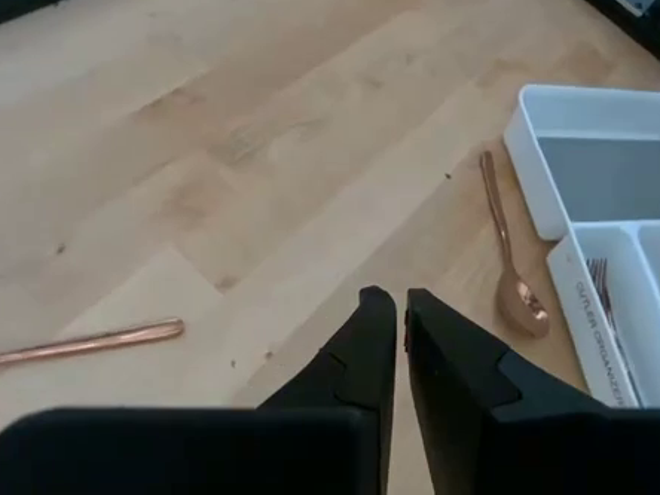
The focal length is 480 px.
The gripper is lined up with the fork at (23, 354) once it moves 18.6 centimetres to the left and 9.3 centimetres down.
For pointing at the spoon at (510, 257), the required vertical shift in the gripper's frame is down.
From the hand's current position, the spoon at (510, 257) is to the right.
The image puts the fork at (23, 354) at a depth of 25.4 centimetres.
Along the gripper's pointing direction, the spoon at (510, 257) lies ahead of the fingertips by 24.4 centimetres.
